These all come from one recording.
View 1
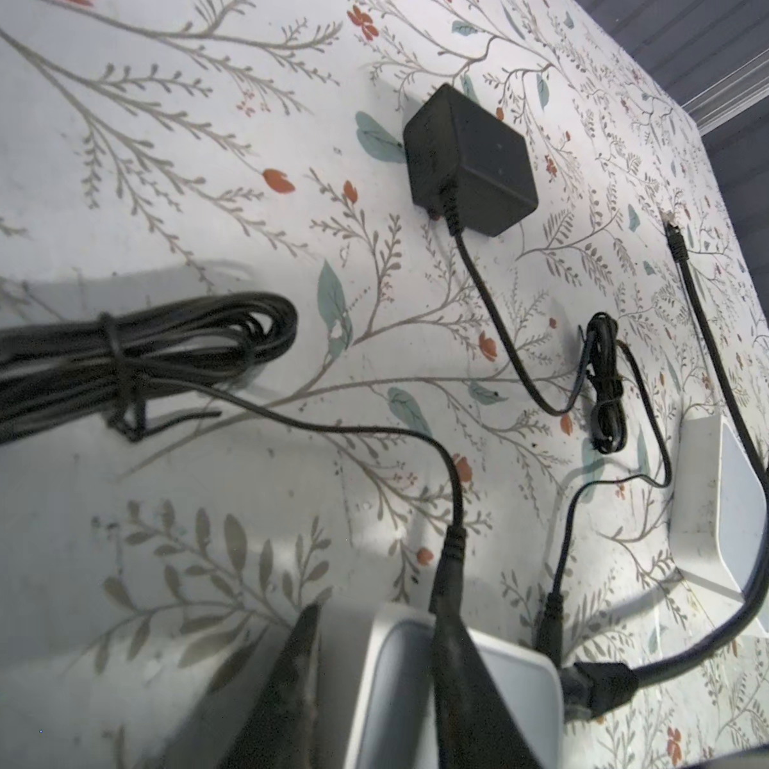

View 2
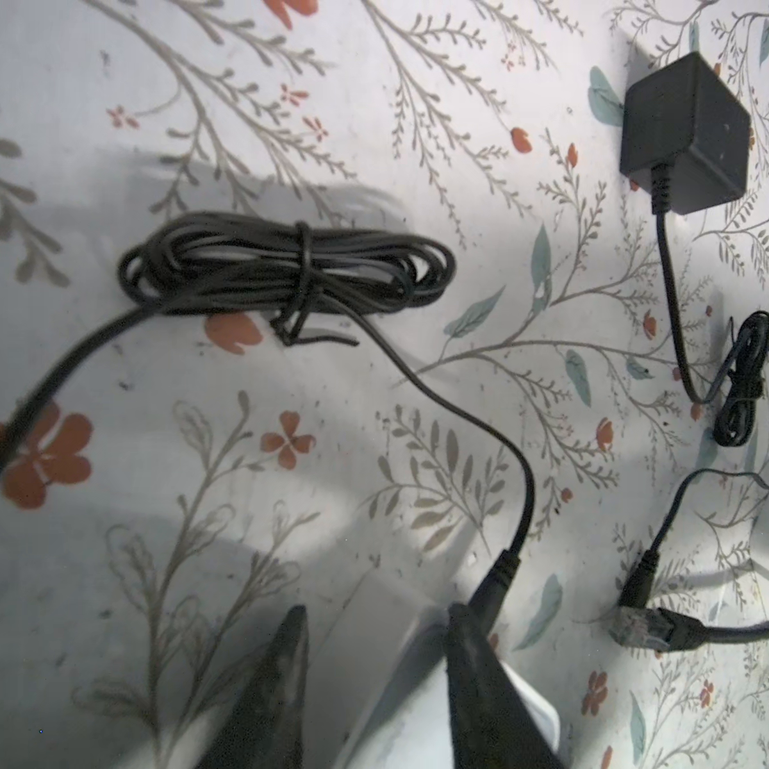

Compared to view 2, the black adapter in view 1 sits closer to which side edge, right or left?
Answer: left
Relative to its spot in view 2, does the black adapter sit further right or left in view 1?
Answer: left
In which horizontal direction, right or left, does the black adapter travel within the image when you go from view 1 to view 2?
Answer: right
